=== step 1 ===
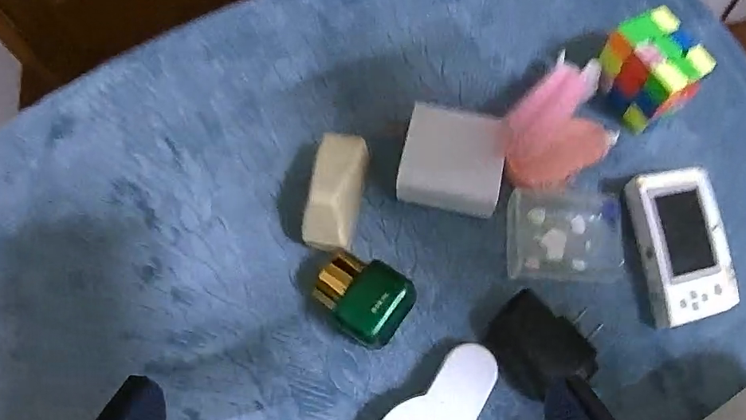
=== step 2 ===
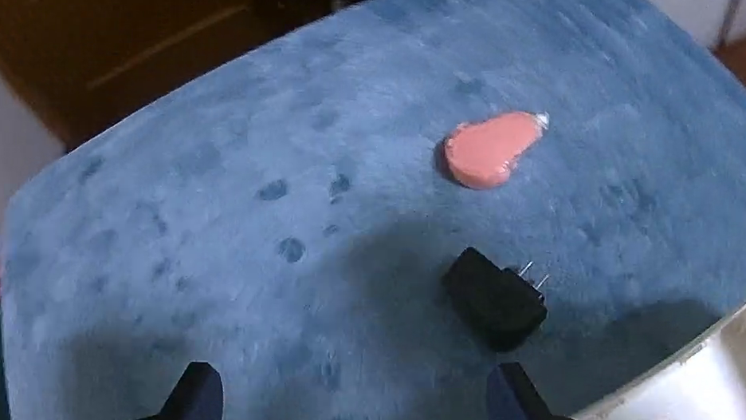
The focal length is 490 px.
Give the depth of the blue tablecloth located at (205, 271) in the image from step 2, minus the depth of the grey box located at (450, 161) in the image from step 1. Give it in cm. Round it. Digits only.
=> 7
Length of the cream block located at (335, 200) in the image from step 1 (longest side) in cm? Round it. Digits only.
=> 6
